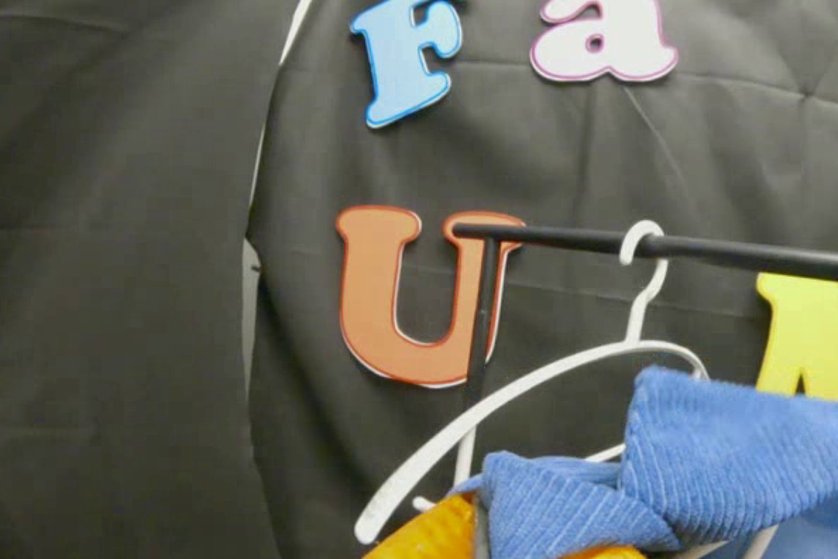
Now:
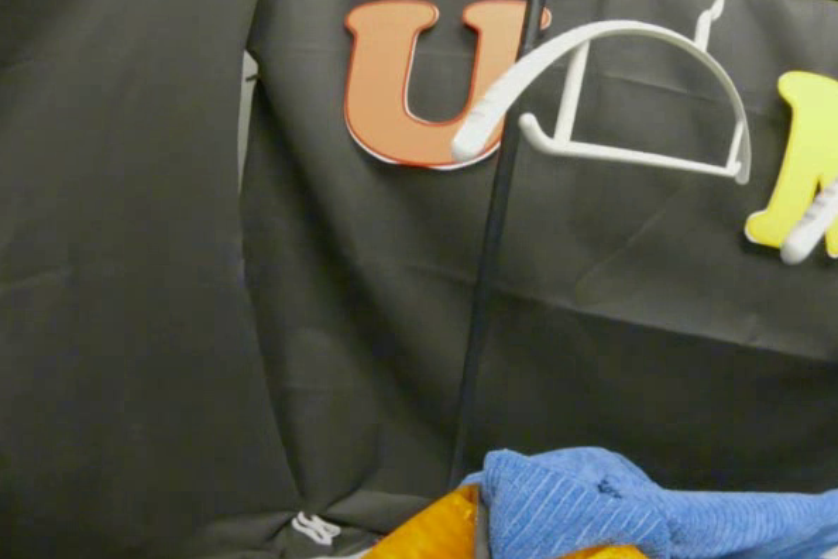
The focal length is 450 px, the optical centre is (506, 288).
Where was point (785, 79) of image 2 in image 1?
[764, 280]
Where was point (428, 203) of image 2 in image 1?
[420, 417]
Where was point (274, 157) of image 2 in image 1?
[278, 356]
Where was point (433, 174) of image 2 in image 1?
[424, 391]
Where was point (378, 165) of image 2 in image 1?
[373, 378]
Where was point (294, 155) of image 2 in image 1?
[296, 357]
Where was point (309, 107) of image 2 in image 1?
[308, 313]
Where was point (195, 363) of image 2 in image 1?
[207, 522]
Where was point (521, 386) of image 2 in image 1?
out of view
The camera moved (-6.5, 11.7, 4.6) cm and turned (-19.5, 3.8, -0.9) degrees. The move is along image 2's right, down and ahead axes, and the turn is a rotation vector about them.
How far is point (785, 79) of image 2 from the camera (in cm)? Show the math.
Match in image 1: (764, 280)
Lens distortion: too large to triangulate
Depth by eye ~ 42.8 cm
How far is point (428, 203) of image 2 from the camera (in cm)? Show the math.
Match in image 1: (420, 417)
Lens distortion: too large to triangulate
Depth by eye ~ 60.9 cm
